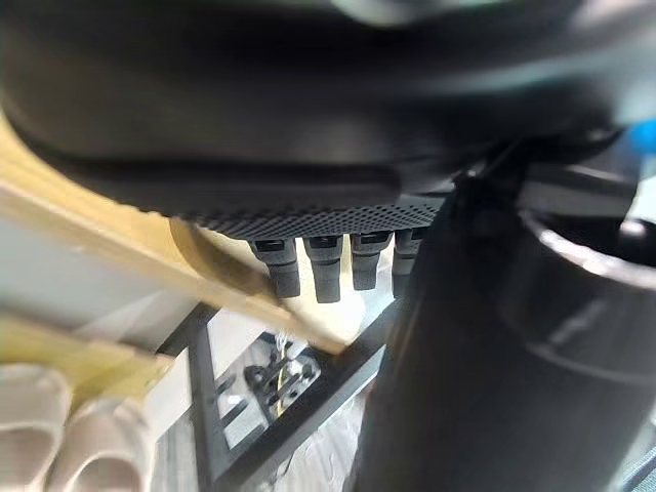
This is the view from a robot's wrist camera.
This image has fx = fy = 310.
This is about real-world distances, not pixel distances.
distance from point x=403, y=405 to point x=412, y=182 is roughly 0.045 m
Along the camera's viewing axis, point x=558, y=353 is 0.047 m out.
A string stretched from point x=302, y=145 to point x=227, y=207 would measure 0.024 m.
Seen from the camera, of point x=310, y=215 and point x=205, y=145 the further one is point x=310, y=215.
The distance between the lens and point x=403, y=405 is 0.063 m.
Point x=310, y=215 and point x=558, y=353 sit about 0.056 m from each other.
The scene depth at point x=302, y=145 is 0.052 m.
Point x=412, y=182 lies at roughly 0.062 m from the camera.
